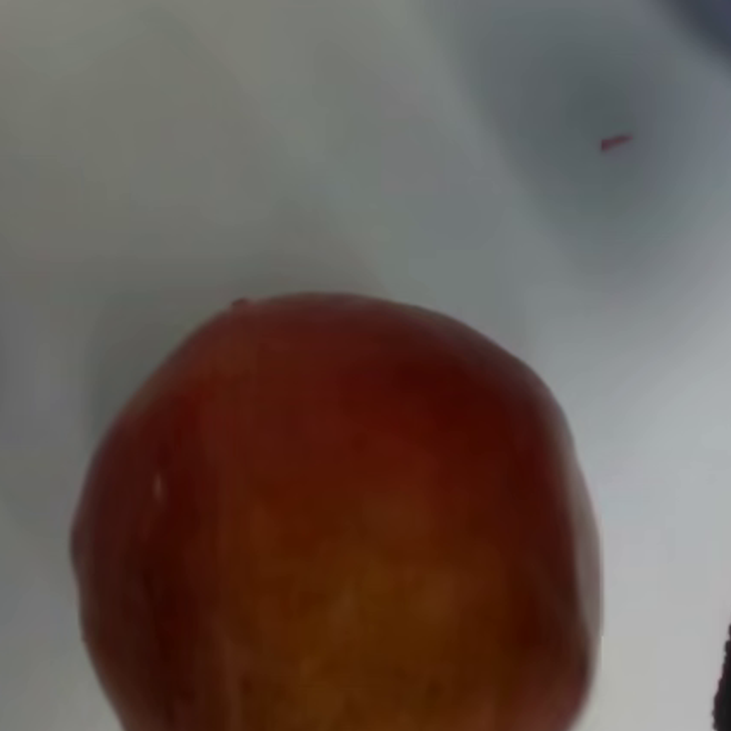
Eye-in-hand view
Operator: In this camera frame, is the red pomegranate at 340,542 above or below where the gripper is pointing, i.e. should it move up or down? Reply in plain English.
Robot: In the wrist camera frame, the gripper points at the red pomegranate at 340,542 by going up.
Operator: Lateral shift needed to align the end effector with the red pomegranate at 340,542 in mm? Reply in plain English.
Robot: Centering the tool tip on the red pomegranate at 340,542 calls for a sideways translation of 4 mm to the right.
